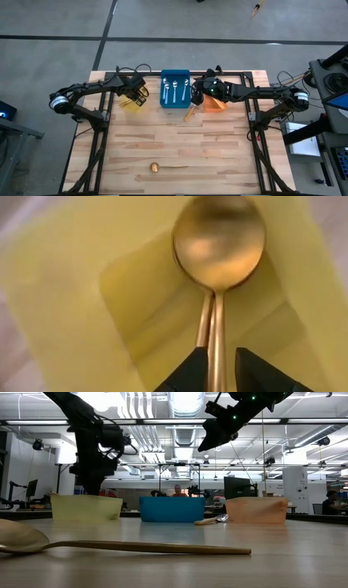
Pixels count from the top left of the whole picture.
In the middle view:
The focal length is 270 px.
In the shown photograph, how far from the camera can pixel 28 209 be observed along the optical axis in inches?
7.73

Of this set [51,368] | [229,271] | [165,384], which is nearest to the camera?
[165,384]

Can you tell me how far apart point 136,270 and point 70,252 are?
0.048 meters

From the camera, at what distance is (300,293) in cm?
15.7

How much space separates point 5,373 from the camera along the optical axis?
0.664 feet

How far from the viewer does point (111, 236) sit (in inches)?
7.21

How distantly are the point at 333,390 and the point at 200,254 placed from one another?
0.372ft

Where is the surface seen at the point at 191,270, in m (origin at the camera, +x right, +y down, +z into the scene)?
(0.010, -0.012, 0.141)

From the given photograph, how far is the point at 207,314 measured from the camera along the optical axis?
14.3cm

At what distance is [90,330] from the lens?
18.7 cm

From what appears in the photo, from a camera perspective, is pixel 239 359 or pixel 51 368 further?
pixel 51 368

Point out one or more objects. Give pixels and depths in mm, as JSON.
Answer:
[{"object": "gold spoon", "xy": [218, 240], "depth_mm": 139}]

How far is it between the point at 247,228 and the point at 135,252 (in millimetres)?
74

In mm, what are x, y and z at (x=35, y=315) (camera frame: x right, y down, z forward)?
(-96, 15, 196)

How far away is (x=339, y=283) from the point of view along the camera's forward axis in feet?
0.498

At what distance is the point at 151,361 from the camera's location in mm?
178

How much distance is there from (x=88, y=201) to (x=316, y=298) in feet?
0.512

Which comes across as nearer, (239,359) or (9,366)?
(239,359)
